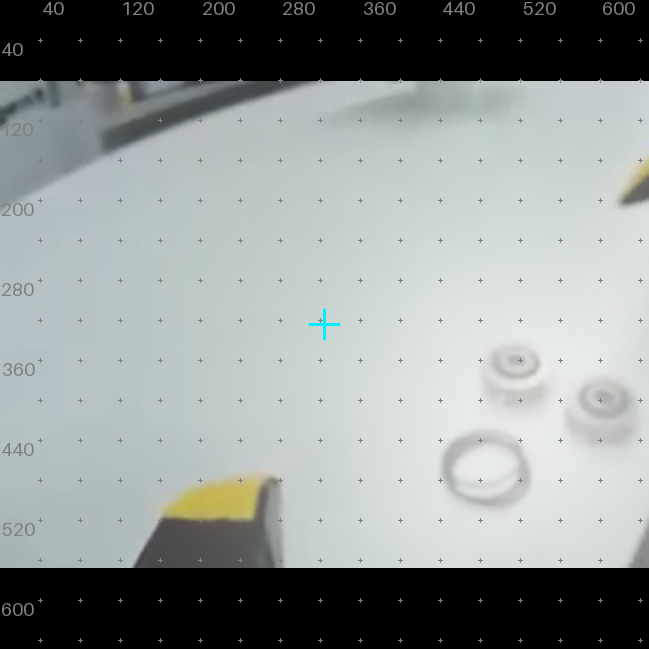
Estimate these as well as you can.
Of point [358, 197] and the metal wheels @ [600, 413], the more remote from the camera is point [358, 197].
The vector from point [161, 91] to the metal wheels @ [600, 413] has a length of 2.351 m.
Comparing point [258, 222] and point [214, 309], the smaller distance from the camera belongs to point [214, 309].
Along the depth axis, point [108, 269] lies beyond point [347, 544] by 0.304 m.
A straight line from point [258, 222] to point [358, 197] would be 0.123 m long.
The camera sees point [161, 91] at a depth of 2.027 m.
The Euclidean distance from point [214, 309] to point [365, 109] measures 0.674 m.
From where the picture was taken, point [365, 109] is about 0.911 m away.
